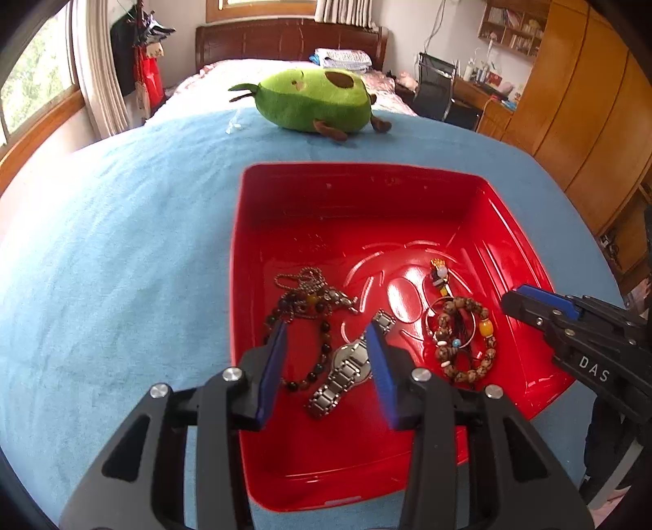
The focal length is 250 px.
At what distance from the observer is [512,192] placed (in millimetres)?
353

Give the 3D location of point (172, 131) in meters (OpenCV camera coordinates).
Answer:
(-0.291, -0.259, 0.354)

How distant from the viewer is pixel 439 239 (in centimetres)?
25.8

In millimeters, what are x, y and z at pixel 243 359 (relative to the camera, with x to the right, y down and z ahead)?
(-32, 35, 87)

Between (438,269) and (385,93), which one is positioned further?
(385,93)

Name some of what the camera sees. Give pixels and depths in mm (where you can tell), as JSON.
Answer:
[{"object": "dark bead bracelet", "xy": [325, 350]}, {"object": "brown bead bracelet", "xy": [461, 371]}, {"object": "silver link watch", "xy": [351, 363], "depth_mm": 167}, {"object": "red plastic tray", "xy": [359, 169], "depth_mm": 208}, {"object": "ring", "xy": [440, 277]}, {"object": "green avocado plush", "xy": [314, 102], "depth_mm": 299}]

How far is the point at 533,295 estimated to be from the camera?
0.144 metres

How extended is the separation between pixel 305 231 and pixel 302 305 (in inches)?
3.24

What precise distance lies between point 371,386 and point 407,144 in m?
0.372

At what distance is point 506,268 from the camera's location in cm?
21.4

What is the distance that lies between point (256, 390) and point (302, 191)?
0.180m

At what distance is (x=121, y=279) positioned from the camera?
18.7 centimetres

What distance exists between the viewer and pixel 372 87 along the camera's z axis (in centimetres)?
159.2

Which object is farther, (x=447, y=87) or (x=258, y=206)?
(x=447, y=87)

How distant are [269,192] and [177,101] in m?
1.752

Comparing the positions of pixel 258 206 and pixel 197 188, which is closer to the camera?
pixel 258 206

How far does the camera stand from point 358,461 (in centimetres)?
13.6

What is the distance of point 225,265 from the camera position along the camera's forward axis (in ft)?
0.689
